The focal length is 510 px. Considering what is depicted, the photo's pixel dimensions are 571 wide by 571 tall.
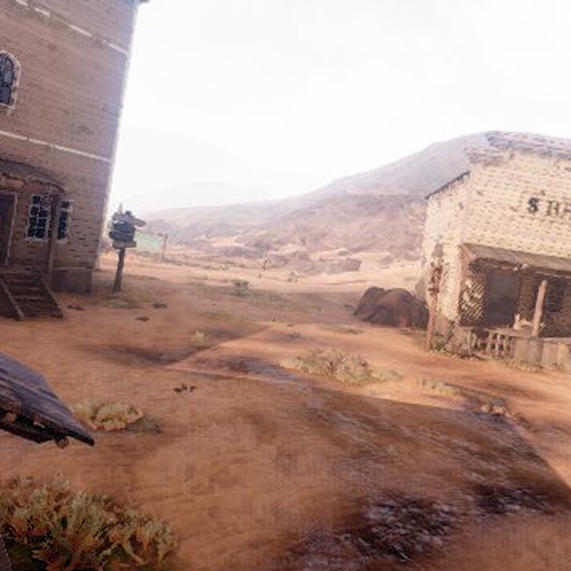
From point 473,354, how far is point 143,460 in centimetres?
1272

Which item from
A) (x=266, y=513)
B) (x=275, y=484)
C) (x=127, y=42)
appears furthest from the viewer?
(x=127, y=42)

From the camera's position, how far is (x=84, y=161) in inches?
763

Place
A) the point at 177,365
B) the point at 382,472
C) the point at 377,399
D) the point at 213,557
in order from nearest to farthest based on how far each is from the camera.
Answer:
the point at 213,557 < the point at 382,472 < the point at 377,399 < the point at 177,365

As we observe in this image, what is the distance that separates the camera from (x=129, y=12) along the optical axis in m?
19.5

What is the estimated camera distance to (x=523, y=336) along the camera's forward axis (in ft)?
60.3

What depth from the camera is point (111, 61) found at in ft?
63.6

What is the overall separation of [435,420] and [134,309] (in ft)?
39.0

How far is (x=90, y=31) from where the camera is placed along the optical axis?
1860 centimetres

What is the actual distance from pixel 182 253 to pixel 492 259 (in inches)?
1769

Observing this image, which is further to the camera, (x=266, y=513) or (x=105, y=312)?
(x=105, y=312)

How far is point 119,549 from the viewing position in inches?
213

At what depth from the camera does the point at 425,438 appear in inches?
364

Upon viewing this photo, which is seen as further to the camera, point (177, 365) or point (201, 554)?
point (177, 365)

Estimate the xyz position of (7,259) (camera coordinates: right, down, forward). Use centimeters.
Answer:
(-848, -89, 1793)

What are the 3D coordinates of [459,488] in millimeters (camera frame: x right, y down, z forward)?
(2557, 2940, 7326)

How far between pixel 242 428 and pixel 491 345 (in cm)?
1306

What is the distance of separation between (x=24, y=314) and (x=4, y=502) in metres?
10.1

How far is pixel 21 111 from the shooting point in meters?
17.5

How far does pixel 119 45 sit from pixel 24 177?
23.0ft

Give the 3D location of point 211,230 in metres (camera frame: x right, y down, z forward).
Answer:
(-8.96, -7.25, 68.96)

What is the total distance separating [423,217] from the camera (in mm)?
55122

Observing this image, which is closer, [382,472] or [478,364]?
[382,472]
